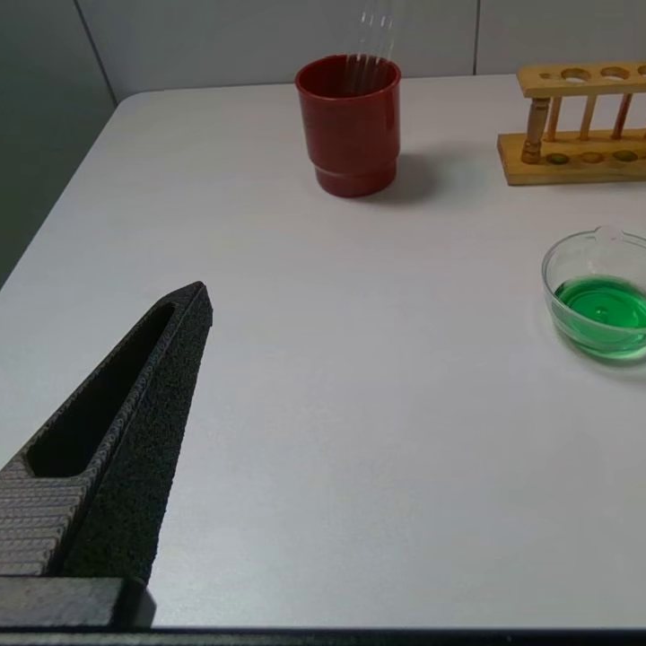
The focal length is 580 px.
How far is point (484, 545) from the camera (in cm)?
28.5
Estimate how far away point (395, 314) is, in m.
0.39
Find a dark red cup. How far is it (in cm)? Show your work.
Pixel: (347, 119)
Edges: (303, 126), (398, 126)
Span in the image = 398 - 303 = 95 px
Actual span: about 7.4 cm
Distance from the camera = focal length * actual span / span in the image = 580 * 7.4 / 95 = 45.2 cm
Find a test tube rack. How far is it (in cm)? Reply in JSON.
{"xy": [551, 155], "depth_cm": 49.9}
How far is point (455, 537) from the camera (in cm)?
28.8
